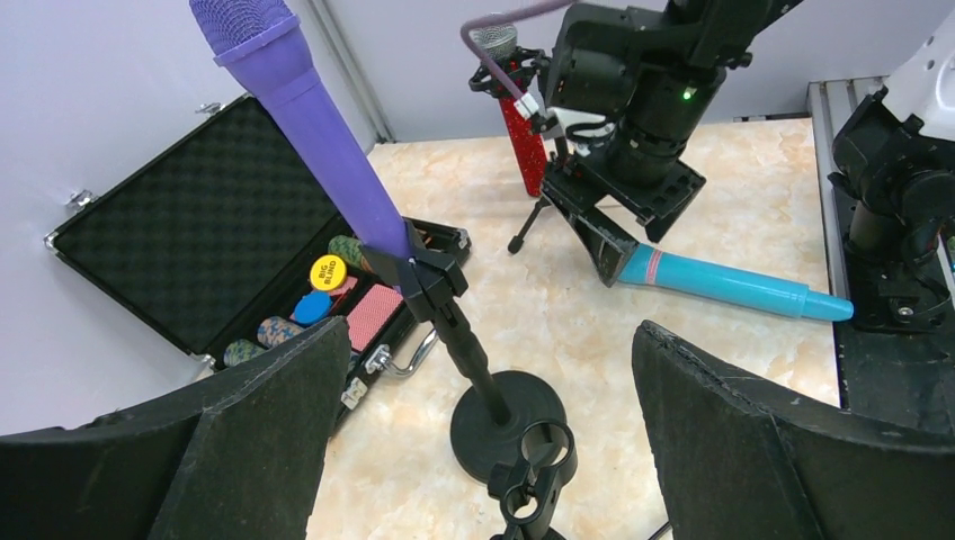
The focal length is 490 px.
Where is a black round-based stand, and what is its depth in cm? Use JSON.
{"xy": [482, 439], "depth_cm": 44.1}
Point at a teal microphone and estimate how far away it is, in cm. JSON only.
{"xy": [741, 287], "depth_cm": 45.3}
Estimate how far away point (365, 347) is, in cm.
52.7
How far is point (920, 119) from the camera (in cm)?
34.5
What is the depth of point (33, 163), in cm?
50.6
